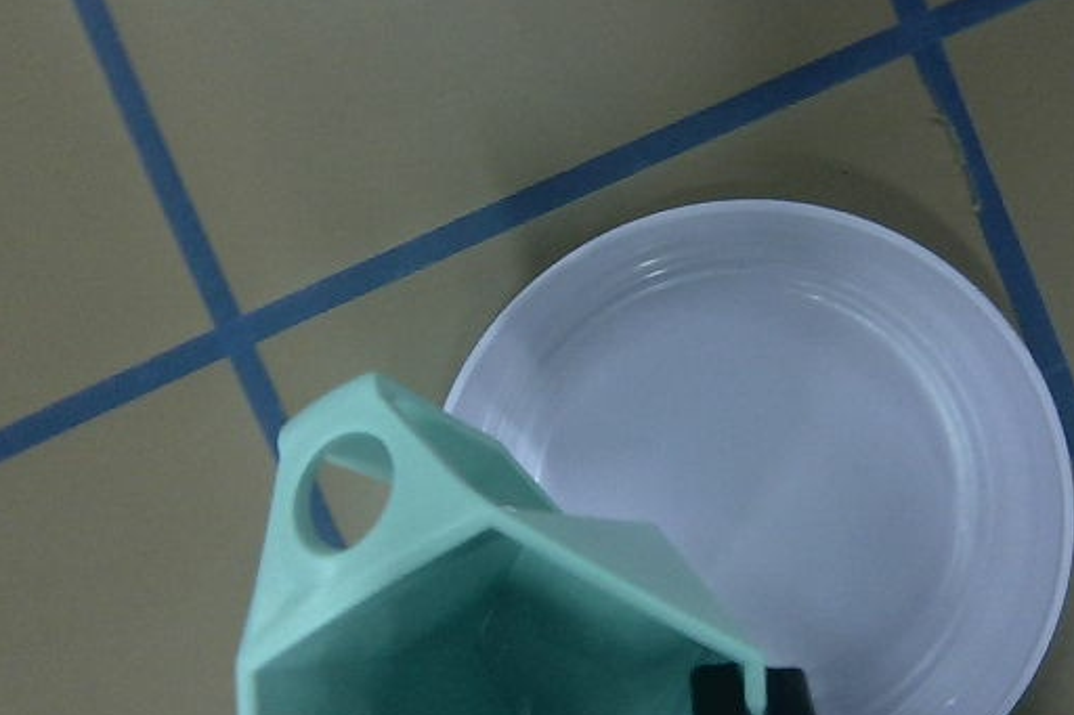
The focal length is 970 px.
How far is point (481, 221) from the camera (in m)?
0.314
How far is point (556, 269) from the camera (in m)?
0.290
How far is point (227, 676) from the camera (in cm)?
33.3
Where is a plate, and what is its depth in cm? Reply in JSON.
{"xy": [766, 380], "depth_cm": 31.5}
